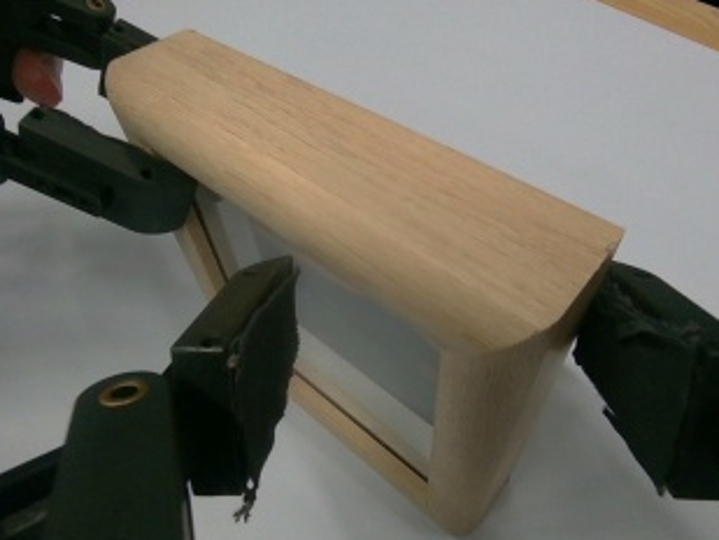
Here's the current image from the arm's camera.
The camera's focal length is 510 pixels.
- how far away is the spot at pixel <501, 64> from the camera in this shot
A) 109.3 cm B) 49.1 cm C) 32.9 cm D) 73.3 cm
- C) 32.9 cm
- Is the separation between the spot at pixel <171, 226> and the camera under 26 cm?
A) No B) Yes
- B) Yes
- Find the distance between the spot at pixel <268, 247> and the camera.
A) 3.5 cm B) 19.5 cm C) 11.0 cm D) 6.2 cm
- C) 11.0 cm
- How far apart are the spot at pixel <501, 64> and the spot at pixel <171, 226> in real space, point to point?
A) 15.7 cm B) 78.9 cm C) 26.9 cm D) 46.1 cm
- C) 26.9 cm
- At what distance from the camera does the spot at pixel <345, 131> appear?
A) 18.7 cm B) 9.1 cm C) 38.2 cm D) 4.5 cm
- B) 9.1 cm
